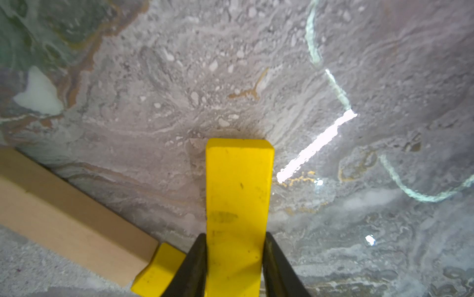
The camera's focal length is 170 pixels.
- Sideways and up-down adjustment to point the claw at the yellow block @ (239,160)? Answer in cm.
- right: 0.2 cm, up: 5.1 cm
- what depth is the yellow block @ (239,160) at
Answer in cm.
- 7.1 cm
